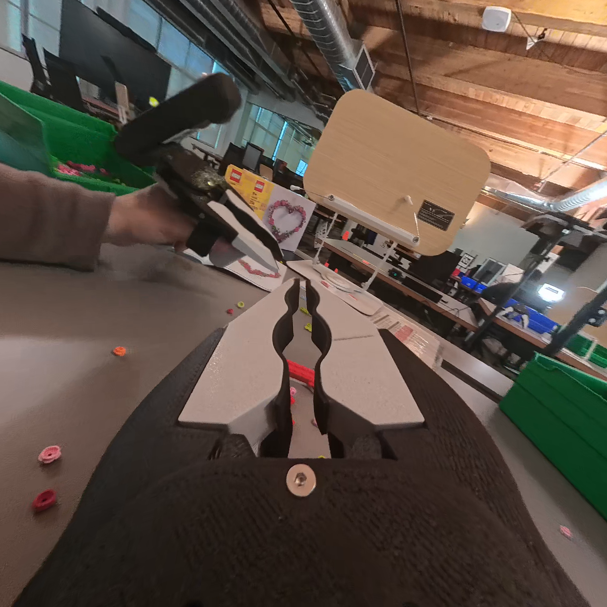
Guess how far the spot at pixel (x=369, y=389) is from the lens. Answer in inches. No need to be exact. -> 3 inches
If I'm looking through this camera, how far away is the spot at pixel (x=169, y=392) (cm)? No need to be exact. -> 7 centimeters
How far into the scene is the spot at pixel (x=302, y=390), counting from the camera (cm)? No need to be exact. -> 25 centimeters
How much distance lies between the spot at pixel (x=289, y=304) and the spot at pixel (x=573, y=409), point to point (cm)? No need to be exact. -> 42 centimeters
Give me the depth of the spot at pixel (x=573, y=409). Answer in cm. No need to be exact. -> 32 centimeters
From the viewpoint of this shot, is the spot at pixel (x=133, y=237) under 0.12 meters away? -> No
